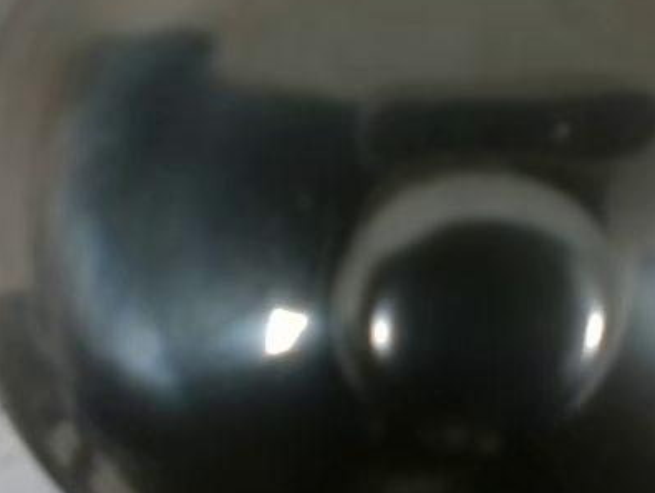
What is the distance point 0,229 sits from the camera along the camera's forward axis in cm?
17.6

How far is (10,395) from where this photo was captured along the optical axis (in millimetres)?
184

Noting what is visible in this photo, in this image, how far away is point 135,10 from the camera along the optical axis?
17.0cm

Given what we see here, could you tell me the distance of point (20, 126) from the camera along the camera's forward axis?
173 mm

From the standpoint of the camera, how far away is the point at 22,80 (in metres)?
0.172
